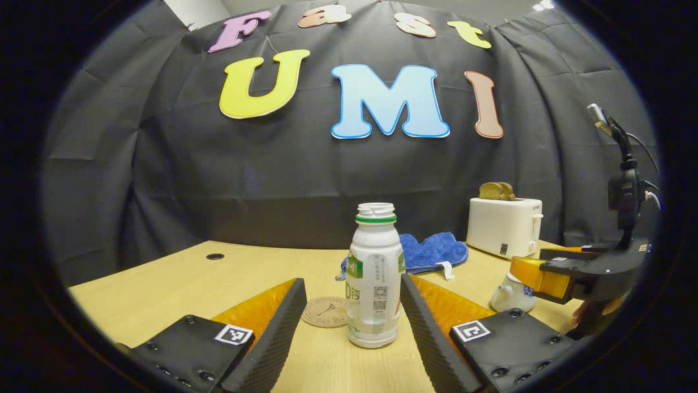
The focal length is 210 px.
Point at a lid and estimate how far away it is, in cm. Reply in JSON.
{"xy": [374, 211], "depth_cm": 19.1}
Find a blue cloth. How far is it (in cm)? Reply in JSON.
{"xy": [441, 249], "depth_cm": 43.4}
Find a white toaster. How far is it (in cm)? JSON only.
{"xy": [505, 220], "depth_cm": 39.7}
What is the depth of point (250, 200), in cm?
57.1
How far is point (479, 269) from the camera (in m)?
0.349
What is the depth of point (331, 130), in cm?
56.4
